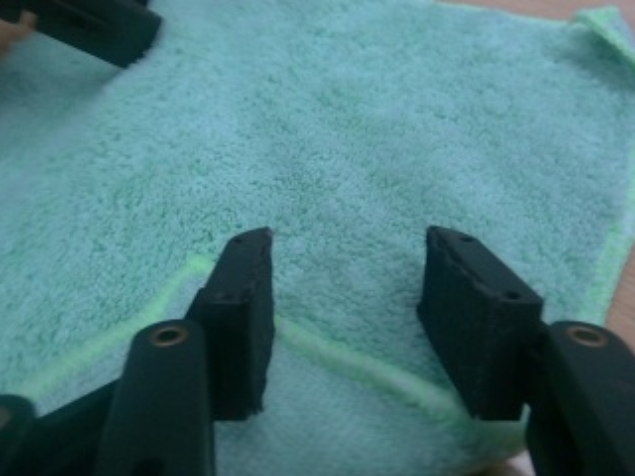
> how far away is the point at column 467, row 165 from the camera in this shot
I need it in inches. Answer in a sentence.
Along the camera's viewing axis, the point at column 467, row 165 is 4.7 inches out.
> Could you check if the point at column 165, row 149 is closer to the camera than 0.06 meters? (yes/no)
No
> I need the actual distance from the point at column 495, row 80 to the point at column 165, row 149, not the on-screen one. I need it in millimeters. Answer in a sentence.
Measured in 3D, the distance from the point at column 495, row 80 to the point at column 165, row 149 is 111 millimeters.
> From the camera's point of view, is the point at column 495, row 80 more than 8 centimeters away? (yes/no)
Yes
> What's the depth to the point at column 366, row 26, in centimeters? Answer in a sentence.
From where the picture was taken, the point at column 366, row 26 is about 17.2 centimeters away.
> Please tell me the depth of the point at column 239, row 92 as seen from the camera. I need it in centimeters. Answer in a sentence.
The point at column 239, row 92 is at a depth of 15.8 centimeters.
